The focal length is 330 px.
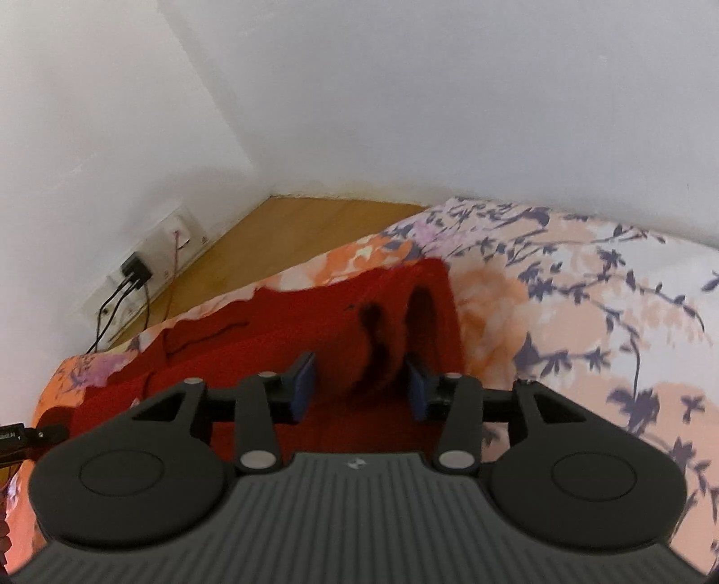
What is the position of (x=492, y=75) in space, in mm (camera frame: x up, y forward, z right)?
(156, 207, 98)

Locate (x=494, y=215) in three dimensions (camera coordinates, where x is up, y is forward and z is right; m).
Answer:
(0.058, 0.272, 0.113)

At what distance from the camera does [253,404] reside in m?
0.077

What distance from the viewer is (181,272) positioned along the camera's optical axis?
548 mm

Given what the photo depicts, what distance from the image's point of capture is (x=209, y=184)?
55.1 centimetres

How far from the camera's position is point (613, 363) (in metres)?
0.144

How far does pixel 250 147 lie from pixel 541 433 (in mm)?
604

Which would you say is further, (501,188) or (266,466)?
(501,188)

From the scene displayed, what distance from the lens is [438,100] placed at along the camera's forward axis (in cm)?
25.9

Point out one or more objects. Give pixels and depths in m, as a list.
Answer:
- sheet (584, 324): 0.166 m

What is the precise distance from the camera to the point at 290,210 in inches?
20.94

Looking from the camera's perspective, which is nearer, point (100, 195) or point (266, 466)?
point (266, 466)

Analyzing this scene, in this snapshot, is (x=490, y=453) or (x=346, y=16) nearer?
(x=490, y=453)

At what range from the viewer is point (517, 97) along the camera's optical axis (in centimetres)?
20.6

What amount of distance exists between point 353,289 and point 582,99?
23.8 cm

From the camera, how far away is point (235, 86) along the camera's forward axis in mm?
432

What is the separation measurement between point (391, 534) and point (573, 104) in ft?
0.844

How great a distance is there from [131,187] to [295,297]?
1.303 feet
